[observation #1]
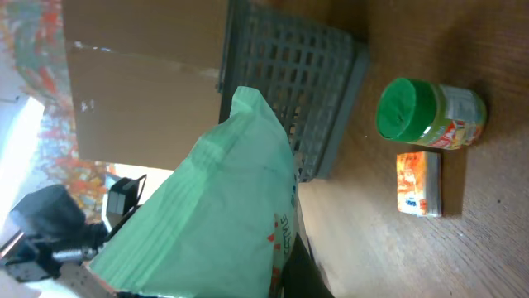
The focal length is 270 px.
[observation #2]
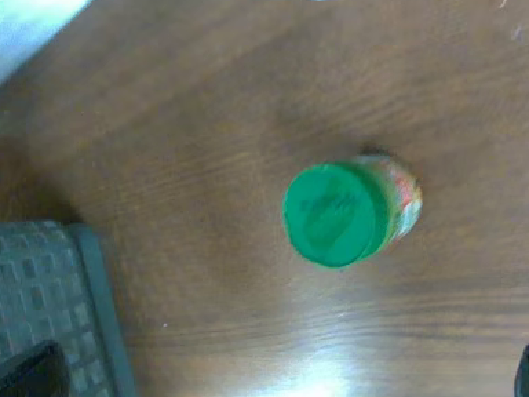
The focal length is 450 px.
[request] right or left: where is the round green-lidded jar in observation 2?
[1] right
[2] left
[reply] 1
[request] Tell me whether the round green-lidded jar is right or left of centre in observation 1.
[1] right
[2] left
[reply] 1
